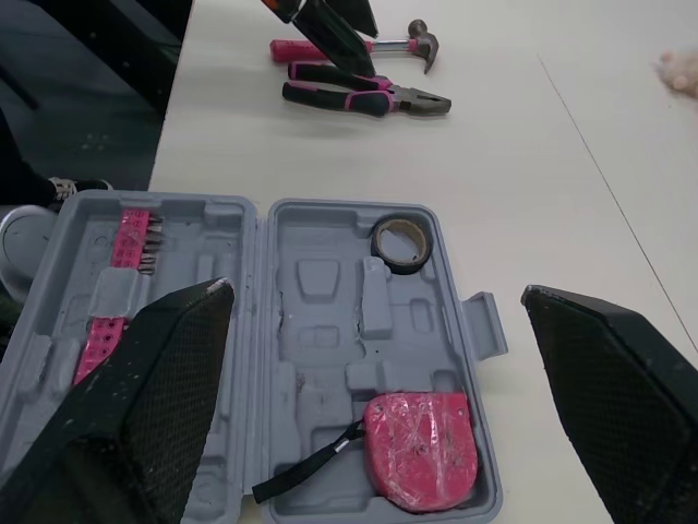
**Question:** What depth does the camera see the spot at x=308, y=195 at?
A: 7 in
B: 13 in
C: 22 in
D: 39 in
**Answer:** B

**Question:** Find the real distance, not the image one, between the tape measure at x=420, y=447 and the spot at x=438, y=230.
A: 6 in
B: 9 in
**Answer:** A

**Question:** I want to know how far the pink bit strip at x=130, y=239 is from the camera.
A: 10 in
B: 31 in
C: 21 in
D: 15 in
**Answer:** A

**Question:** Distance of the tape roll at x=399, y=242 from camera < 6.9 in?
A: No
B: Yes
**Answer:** A

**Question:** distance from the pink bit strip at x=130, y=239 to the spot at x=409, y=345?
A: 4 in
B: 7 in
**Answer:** B

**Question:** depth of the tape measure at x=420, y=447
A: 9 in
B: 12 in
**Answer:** A

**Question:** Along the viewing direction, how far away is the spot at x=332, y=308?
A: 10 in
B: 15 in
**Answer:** A

